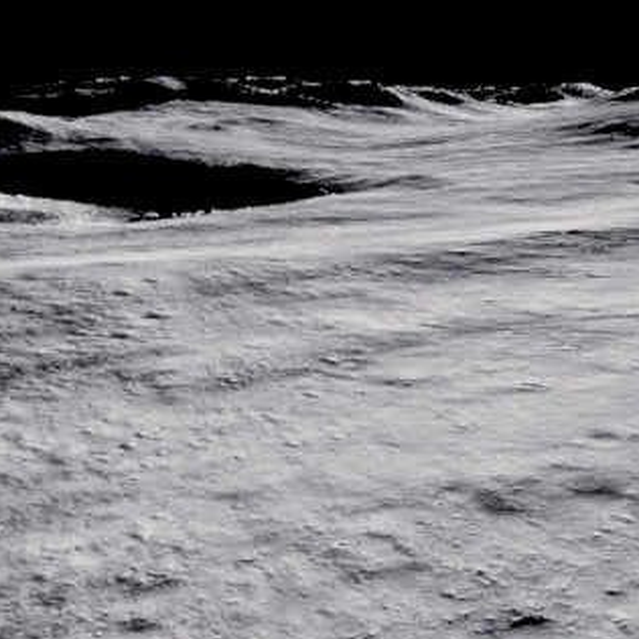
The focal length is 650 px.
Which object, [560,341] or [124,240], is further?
[124,240]

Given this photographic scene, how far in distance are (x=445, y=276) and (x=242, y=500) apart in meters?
25.0

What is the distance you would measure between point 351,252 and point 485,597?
37.3 m

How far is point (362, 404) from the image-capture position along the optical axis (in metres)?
18.2

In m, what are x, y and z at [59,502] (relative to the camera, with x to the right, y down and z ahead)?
(-5.78, 4.13, 14.49)

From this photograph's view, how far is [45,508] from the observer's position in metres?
14.3

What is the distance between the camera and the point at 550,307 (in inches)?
1097

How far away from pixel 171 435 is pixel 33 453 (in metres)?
3.66

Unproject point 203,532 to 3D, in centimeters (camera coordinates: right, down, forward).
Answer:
(-219, 409, 1215)

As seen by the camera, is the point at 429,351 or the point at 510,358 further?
the point at 429,351

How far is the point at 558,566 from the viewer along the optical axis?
9375mm

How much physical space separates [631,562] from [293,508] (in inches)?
244

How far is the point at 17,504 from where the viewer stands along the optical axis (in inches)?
579

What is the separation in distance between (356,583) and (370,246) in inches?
1558

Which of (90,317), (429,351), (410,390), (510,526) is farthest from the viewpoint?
(90,317)

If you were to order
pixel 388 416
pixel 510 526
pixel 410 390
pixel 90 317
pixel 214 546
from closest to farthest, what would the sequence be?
1. pixel 510 526
2. pixel 214 546
3. pixel 388 416
4. pixel 410 390
5. pixel 90 317

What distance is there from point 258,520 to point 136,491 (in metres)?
3.59

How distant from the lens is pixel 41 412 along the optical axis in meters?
20.6

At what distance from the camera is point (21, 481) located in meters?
15.9

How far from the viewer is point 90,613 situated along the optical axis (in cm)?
1012

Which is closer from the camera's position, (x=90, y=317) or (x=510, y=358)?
(x=510, y=358)

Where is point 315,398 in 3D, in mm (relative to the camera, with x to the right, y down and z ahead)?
(-97, 2433, 19263)

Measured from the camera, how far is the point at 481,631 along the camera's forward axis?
8.25m
